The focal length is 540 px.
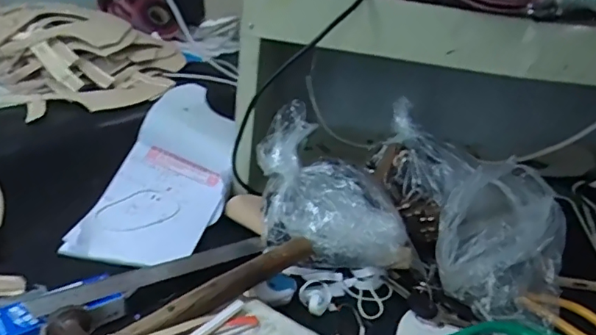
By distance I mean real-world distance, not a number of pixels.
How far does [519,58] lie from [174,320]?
0.42 metres

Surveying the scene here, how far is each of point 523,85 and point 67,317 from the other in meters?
0.51

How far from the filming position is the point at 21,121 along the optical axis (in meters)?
0.64

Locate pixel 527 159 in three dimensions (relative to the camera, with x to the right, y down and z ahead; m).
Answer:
(0.355, -0.013, 0.830)

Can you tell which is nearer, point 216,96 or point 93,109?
point 93,109

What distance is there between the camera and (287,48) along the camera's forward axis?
0.58 meters

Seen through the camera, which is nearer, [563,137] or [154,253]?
[154,253]

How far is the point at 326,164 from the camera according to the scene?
0.59 metres

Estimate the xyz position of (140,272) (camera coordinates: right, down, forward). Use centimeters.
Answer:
(-15.1, 10.2, 51.7)

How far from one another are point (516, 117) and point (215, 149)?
16.00 inches

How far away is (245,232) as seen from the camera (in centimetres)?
62.1

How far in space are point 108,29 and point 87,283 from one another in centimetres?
50.3

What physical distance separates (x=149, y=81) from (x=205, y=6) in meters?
0.43

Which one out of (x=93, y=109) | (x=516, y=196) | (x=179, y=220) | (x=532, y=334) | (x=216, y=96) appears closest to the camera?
(x=532, y=334)

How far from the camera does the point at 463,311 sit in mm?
520

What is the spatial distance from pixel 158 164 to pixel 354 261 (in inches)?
11.72

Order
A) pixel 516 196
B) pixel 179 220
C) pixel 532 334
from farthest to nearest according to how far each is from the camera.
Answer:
pixel 179 220
pixel 516 196
pixel 532 334

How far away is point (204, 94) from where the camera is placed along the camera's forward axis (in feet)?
2.65

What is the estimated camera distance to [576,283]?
0.58 m

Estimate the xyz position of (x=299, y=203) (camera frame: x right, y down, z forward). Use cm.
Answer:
(0.1, 3.8, 55.3)

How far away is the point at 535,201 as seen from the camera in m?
0.56

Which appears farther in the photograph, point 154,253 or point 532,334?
point 154,253

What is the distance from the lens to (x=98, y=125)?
67.9cm
